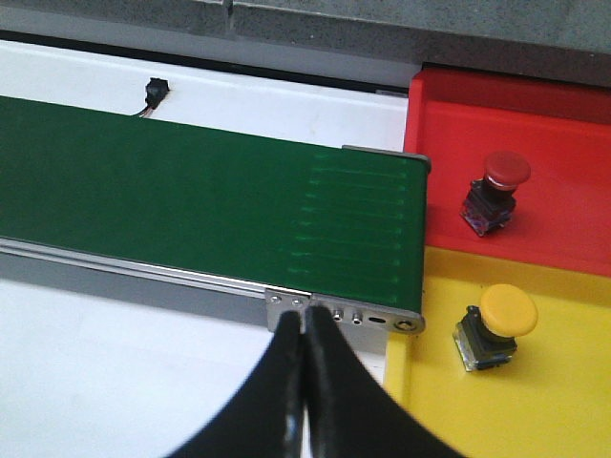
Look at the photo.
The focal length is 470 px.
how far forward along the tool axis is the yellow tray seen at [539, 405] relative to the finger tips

Something like 184 mm.

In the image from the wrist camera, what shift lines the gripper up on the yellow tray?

Roughly 171 mm to the right and 183 mm down.

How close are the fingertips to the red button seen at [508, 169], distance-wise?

I'd put it at 330 mm.

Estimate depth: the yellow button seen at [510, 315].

The camera is 315 mm from the yellow button seen at [510, 315].

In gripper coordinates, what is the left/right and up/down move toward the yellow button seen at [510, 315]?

The in-plane displacement from the gripper axis to the yellow button seen at [510, 315] amounts to 134 mm to the right and 100 mm down.

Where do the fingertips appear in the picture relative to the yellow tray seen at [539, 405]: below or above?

In the picture, the fingertips are above the yellow tray seen at [539, 405].

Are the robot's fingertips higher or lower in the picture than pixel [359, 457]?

In the picture, the robot's fingertips appear higher than pixel [359, 457].

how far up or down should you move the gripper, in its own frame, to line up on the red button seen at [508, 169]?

In the tool frame, the vertical correction needed to align with the red button seen at [508, 169] is 29 mm down.

